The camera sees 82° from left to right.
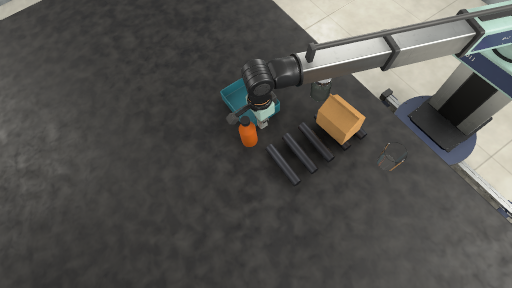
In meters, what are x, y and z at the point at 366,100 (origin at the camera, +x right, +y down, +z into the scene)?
(0.404, -0.159, 1.077)

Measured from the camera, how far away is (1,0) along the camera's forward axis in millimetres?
2713

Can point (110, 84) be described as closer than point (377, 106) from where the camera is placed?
No

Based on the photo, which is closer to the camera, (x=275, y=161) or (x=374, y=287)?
(x=374, y=287)

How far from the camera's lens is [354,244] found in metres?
0.880

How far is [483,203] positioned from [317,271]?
54.9 cm

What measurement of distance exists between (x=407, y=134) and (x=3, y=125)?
60.09 inches

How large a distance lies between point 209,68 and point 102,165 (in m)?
0.546

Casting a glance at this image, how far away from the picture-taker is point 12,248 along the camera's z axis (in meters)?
0.960

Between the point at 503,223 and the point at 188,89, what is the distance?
1.132m

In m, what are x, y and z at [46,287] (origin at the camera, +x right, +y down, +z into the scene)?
(-0.641, 0.439, 0.902)

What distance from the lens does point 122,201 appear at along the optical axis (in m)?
0.995

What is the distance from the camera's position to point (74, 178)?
3.428 ft

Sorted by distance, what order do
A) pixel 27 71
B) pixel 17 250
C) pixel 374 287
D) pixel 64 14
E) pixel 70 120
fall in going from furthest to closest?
pixel 64 14
pixel 27 71
pixel 70 120
pixel 17 250
pixel 374 287

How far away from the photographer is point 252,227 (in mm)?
924

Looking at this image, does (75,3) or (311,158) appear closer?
(311,158)

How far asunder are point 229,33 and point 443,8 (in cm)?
195.9

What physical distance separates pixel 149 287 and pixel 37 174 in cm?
59.8

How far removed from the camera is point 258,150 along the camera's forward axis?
1.031 m

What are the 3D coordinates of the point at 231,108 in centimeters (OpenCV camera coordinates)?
(-8.9, -12.9, 107.1)

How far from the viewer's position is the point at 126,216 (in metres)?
0.972

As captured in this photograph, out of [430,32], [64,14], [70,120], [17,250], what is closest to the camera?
[430,32]

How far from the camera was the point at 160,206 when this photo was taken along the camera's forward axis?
977 millimetres
